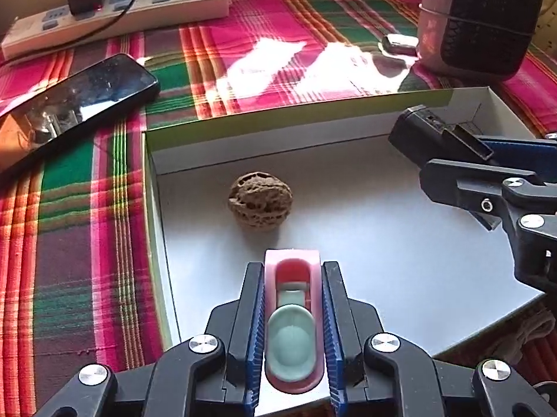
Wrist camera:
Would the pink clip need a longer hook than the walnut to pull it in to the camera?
no

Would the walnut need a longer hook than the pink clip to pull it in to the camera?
yes

